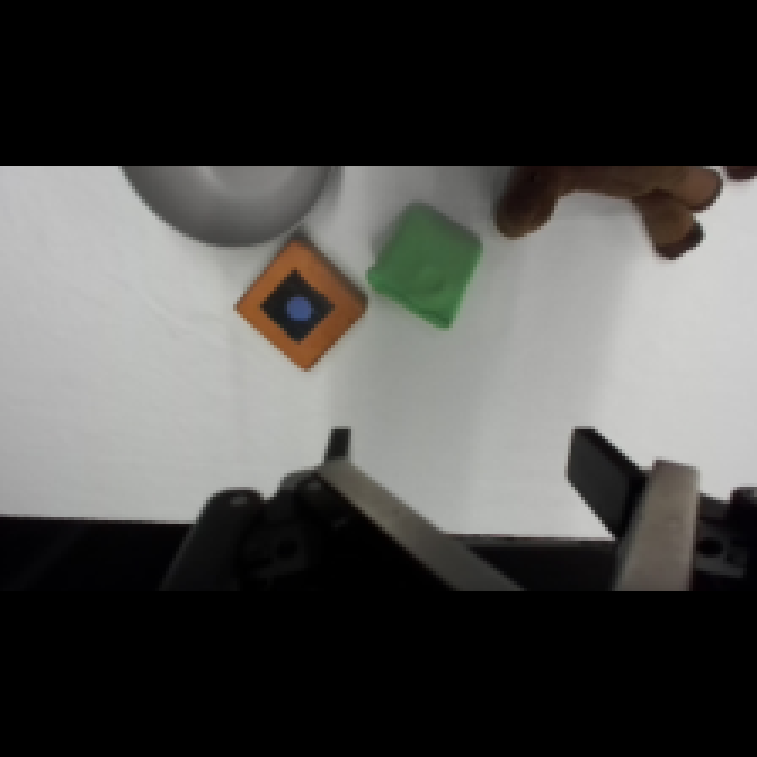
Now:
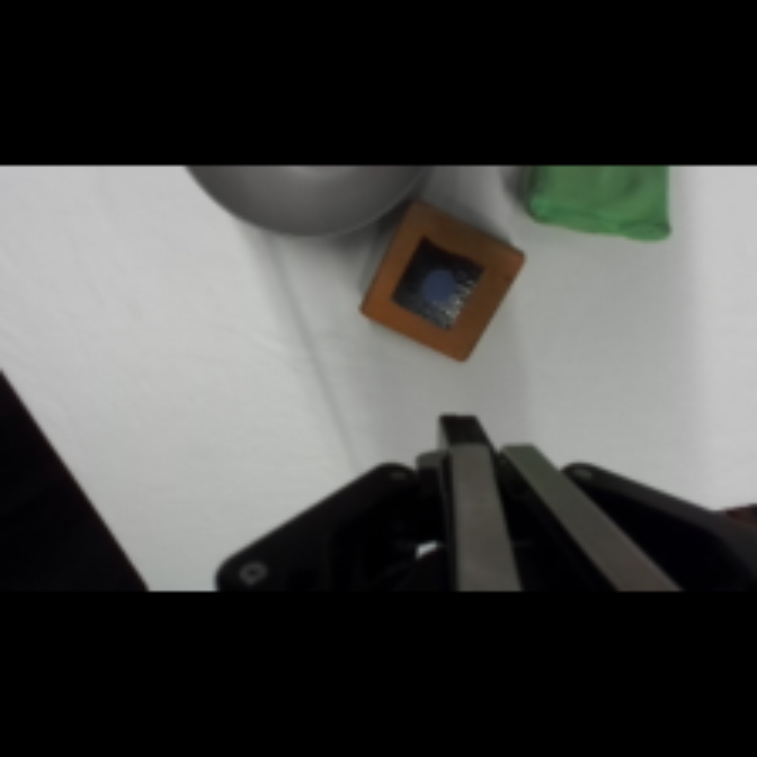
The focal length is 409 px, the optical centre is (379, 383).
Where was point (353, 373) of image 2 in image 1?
[221, 353]
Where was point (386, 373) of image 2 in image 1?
[249, 361]
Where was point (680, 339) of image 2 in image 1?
[468, 401]
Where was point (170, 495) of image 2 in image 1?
[25, 411]
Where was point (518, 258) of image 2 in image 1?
[361, 307]
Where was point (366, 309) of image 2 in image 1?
[239, 308]
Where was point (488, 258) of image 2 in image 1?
[339, 300]
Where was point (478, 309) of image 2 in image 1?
[324, 335]
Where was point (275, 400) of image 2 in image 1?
[148, 356]
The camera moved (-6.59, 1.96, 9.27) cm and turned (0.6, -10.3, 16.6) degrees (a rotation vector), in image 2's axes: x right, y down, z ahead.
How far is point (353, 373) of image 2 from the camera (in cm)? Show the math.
Same point in image 1: (221, 353)
Lens distortion: small
Corrected for the turn = (221, 353) rotated by (-0.6, 10.3, -16.6) degrees = (299, 392)
Shift in x = 299 − 353 = -54 px
Pixels from centre = 299 − 379 = -80 px
Depth = (focal length × move right − pixels from centre × move ahead) ÷ shift = (409 × (-6.59) − (-80) × 9.27) ÷ (-54) = (-2695.31 − (-741.6)) ÷ (-54) = -1953.71 ÷ (-54) = 36.2 cm
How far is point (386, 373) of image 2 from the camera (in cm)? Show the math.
Same point in image 1: (249, 361)
Lens distortion: small
Corrected for the turn = (249, 361) rotated by (-0.6, 10.3, -16.6) degrees = (325, 392)
Shift in x = 325 − 386 = -61 px
Pixels from centre = 325 − 379 = -54 px
Depth = (focal length × move right − pixels from centre × move ahead) ÷ shift = (409 × (-6.59) − (-54) × 9.27) ÷ (-61) = (-2695.31 − (-500.58)) ÷ (-61) = -2194.73 ÷ (-61) = 36.0 cm
